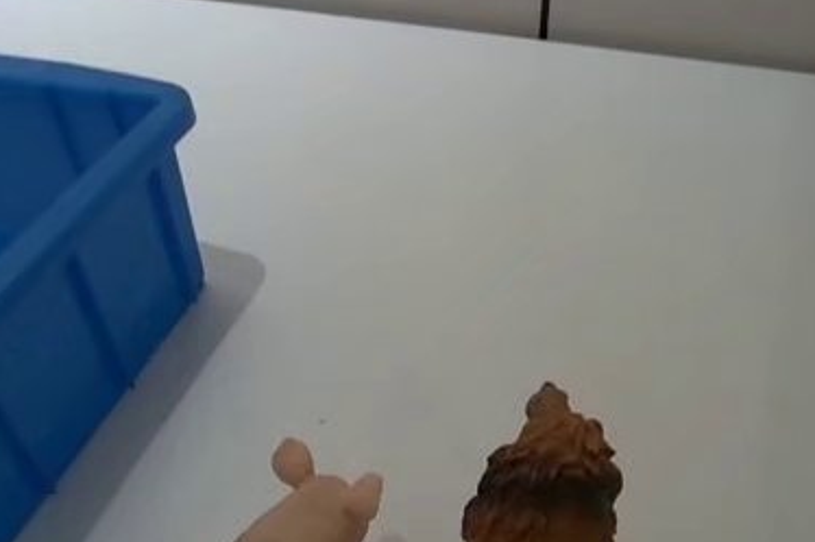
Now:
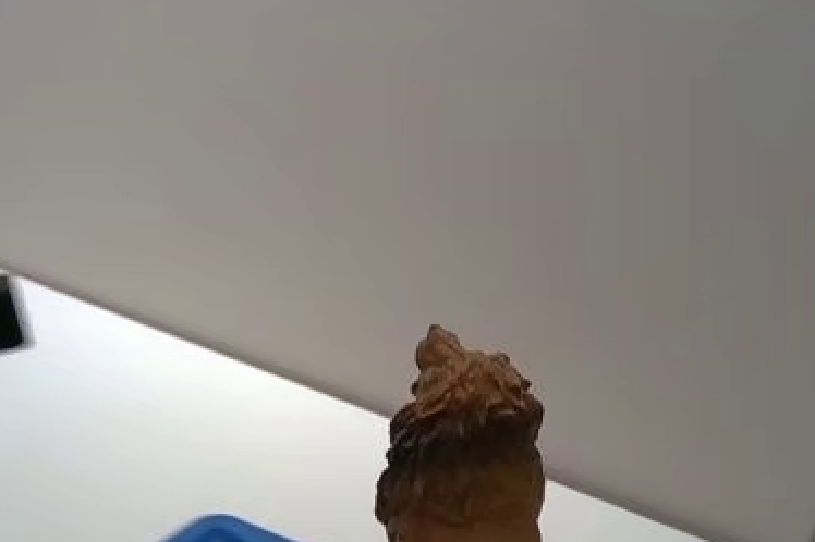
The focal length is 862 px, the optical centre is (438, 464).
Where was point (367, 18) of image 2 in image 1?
out of view
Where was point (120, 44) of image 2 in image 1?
out of view
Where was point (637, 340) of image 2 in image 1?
out of view
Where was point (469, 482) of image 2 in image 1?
moved
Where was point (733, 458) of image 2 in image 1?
out of view
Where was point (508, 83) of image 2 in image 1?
out of view
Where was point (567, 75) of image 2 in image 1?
out of view
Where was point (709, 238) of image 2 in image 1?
out of view
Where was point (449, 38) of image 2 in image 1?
out of view
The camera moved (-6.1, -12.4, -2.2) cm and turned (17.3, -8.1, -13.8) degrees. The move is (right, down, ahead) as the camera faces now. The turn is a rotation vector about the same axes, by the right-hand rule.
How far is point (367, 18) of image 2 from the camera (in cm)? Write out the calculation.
In image 1: out of view, so can't triangulate
Estimated depth ≈ 50.1 cm
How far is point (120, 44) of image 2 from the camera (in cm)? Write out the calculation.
In image 1: out of view, so can't triangulate
Estimated depth ≈ 59.4 cm
